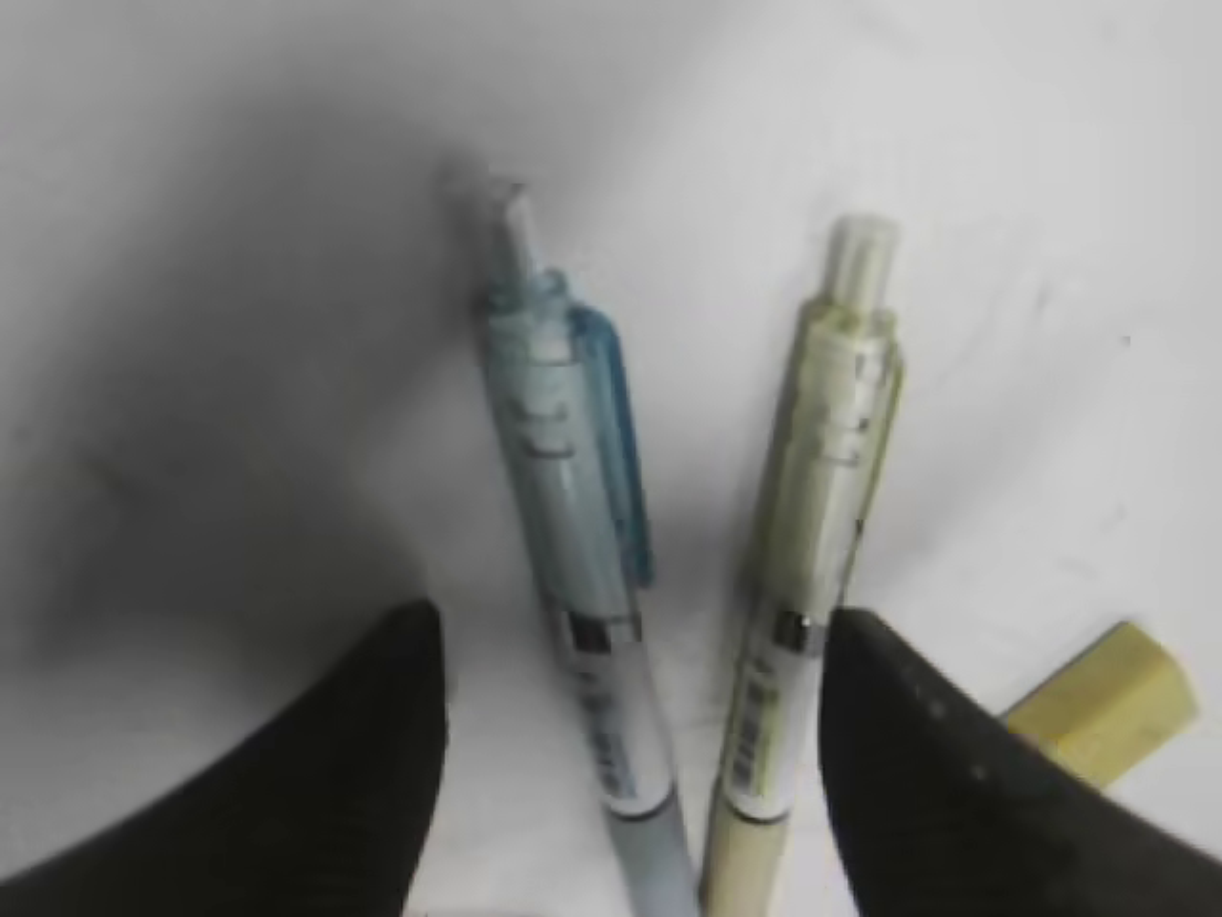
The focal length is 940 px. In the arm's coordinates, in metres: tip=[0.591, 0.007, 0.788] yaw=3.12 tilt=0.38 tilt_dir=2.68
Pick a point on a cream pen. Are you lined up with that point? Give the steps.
Cream pen: pixel (814, 554)
Where the gripper would land: (624, 659)
Gap right in the picture ≈ 0.027 m
Gap up in the picture ≈ 0.011 m
Picture right, in the arm's axes = (cos(yaw), sin(yaw)) = (cos(3.12), sin(3.12)) = (-1.000, 0.022)
Picture up, in the arm's axes = (-sin(yaw), cos(yaw)) = (-0.022, -1.000)
Move = gap right * picture right + gap up * picture up = 0.027 * (-1.000, 0.022) + 0.011 * (-0.022, -1.000) = (-0.027, -0.010) m
Goal = tip + move = (0.591, 0.007) + (-0.027, -0.010) = (0.564, -0.003) m
Length of the move = sqrt((-0.027)^2 + (-0.010)^2) = 0.029 m
Lined up (within 0.02 m)? 0.029 >= 0.02, so no
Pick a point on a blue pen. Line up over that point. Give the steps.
Blue pen: pixel (571, 575)
Where the gripper would land: (624, 659)
Gap right in the picture ≈ -0.006 m
Gap up in the picture ≈ 0.014 m
Picture right, in the arm's axes = (cos(yaw), sin(yaw)) = (cos(3.12), sin(3.12)) = (-1.000, 0.022)
Picture up, in the arm's axes = (-sin(yaw), cos(yaw)) = (-0.022, -1.000)
Move = gap right * picture right + gap up * picture up = -0.006 * (-1.000, 0.022) + 0.014 * (-0.022, -1.000) = (0.006, -0.014) m
Goal = tip + move = (0.591, 0.007) + (0.006, -0.014) = (0.597, -0.007) m
Length of the move = sqrt(0.006^2 + (-0.014)^2) = 0.015 m
Lined up before the move (within 0.02 m)? 0.015 < 0.02, so yes
